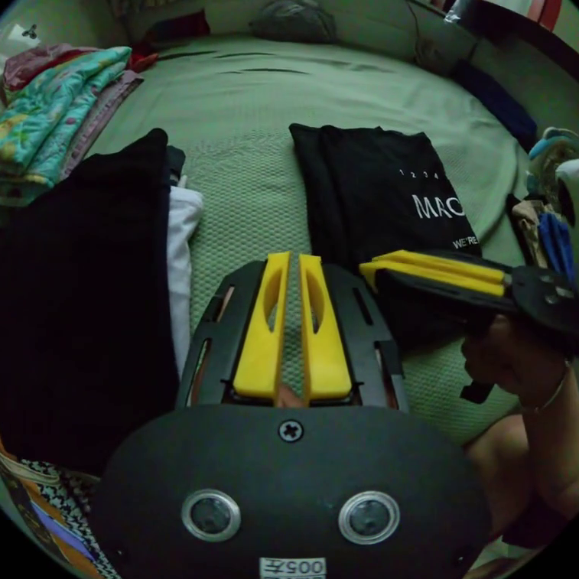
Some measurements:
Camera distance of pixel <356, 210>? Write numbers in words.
Twenty-five centimetres
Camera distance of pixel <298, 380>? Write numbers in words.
Twenty-one centimetres
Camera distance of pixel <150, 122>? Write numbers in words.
Thirty-one centimetres
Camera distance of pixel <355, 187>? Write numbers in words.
Twenty-six centimetres
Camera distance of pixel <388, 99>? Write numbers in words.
Forty-one centimetres
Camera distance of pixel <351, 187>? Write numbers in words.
Twenty-six centimetres
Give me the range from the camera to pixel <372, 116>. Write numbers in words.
Thirty-five centimetres
